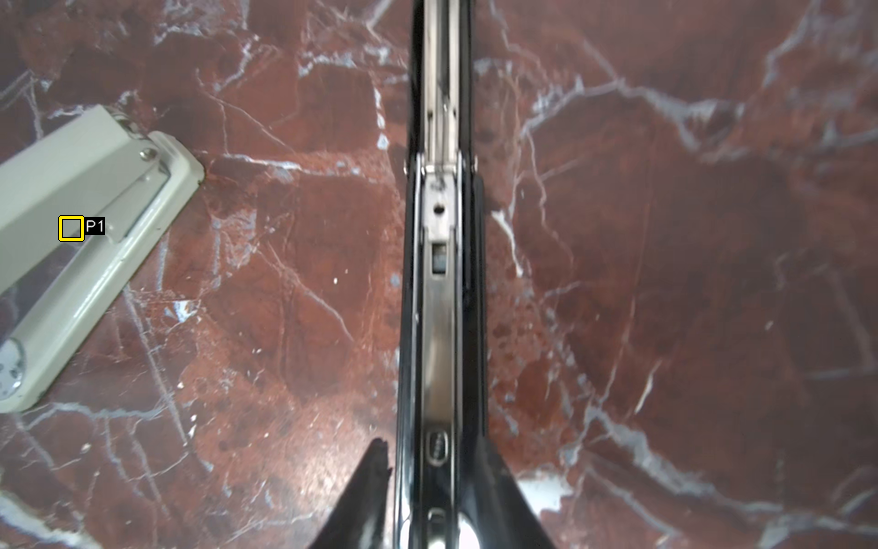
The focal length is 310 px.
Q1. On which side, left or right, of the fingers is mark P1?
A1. left

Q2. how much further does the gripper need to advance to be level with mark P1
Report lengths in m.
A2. 0.059 m

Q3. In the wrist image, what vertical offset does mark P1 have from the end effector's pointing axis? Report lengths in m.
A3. 0.048 m up

